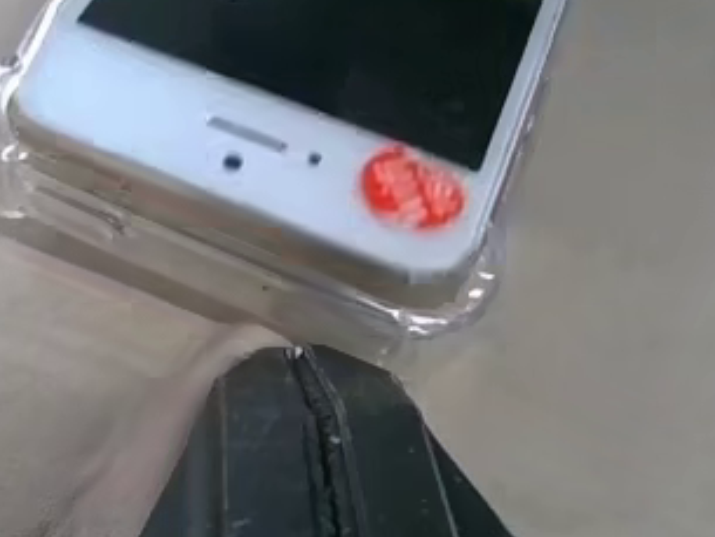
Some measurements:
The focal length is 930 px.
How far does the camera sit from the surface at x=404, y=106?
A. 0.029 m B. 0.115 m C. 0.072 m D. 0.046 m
B
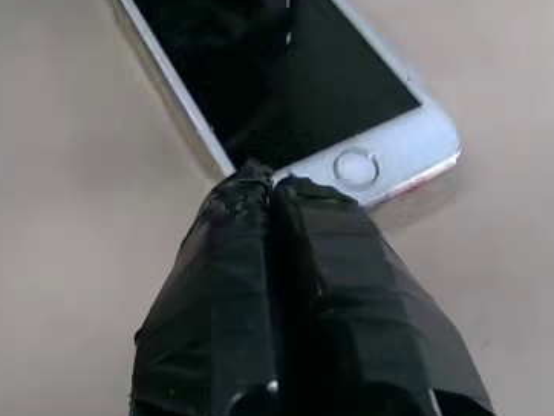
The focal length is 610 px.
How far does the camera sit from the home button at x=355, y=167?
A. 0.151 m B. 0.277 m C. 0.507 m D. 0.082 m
A
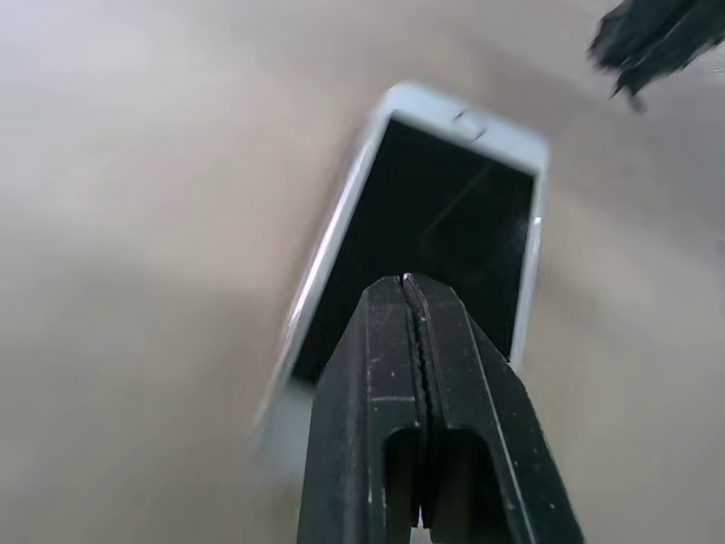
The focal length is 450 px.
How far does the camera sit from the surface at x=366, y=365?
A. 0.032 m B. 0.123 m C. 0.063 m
C
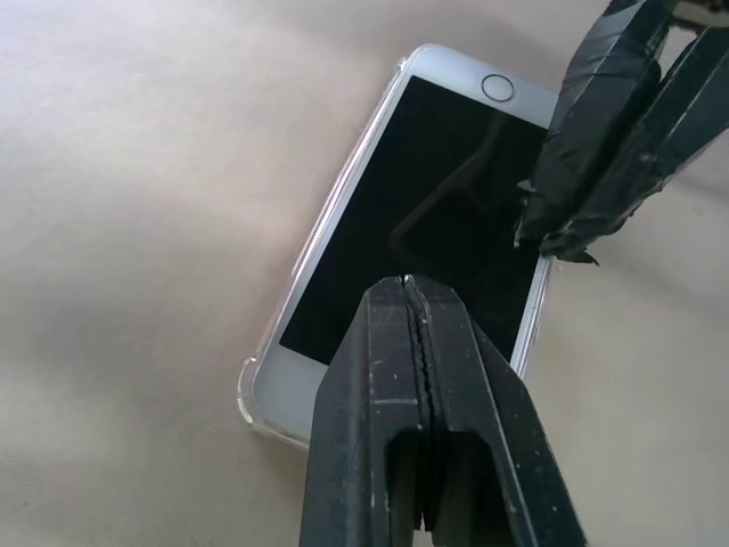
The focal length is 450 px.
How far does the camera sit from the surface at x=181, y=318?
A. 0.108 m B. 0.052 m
A
